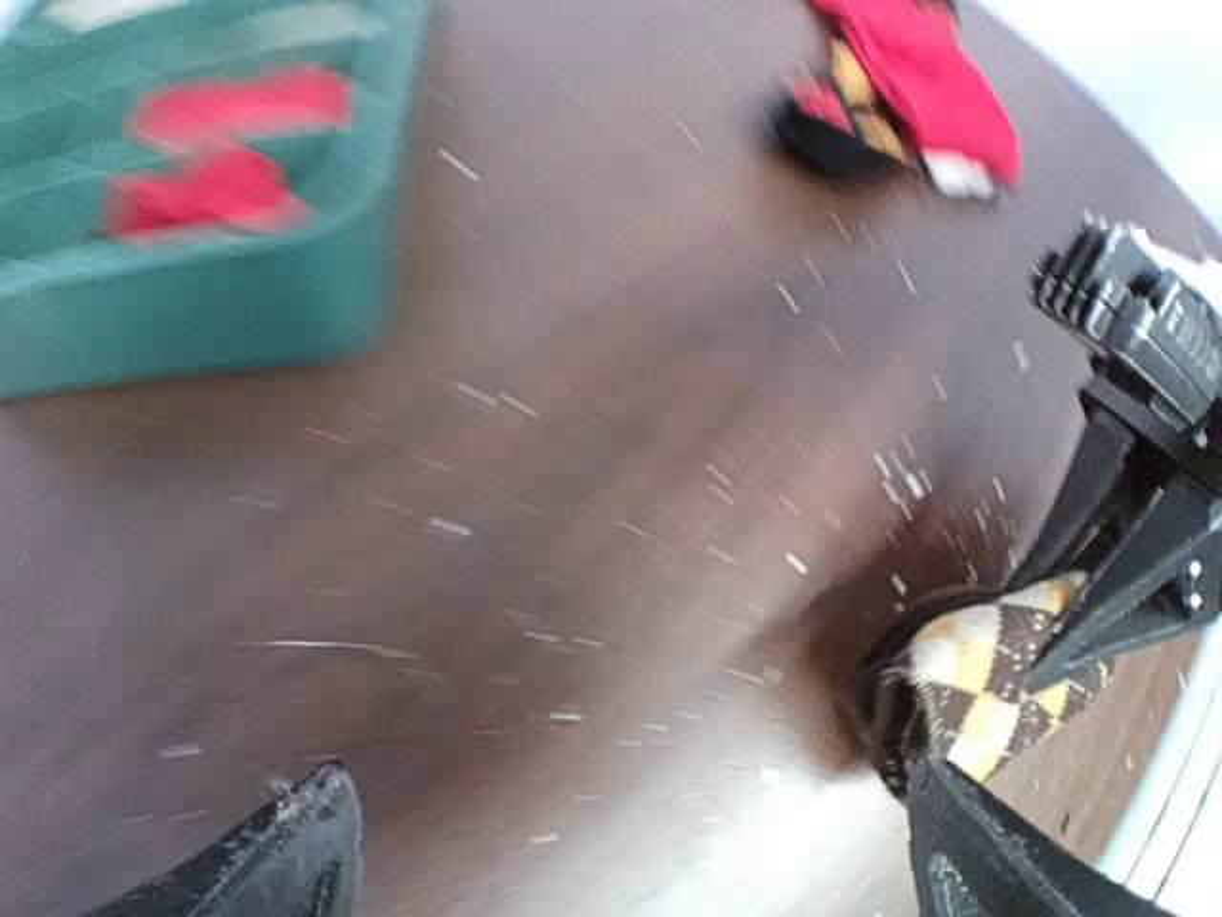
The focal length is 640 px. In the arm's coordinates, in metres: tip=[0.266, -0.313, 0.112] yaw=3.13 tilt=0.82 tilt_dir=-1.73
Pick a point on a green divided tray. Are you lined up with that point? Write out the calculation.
Green divided tray: pixel (100, 310)
Spot straight below the gripper: (586, 760)
Gap right in the image ≈ -0.164 m
Gap up in the image ≈ 0.118 m
Image right, in the arm's axes = (cos(yaw), sin(yaw)) = (cos(3.13), sin(3.13)) = (-1.000, 0.012)
Image up, in the arm's axes = (-sin(yaw), cos(yaw)) = (-0.012, -1.000)
Move = gap right * image right + gap up * image up = -0.164 * (-1.000, 0.012) + 0.118 * (-0.012, -1.000) = (0.163, -0.120) m
New position = tip + move = (0.266, -0.313) + (0.163, -0.120) = (0.429, -0.433) m
Distance to move = sqrt(0.163^2 + (-0.120)^2) = 0.202 m
Lined up (within 0.02 m)? 0.202 >= 0.02, so no
